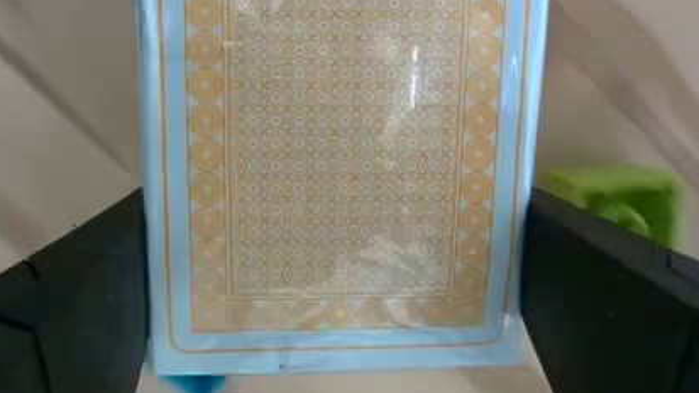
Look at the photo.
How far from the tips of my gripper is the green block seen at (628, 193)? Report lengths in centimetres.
10.3 cm
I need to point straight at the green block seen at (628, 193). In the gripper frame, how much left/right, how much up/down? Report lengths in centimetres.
right 8.9 cm, down 2.1 cm
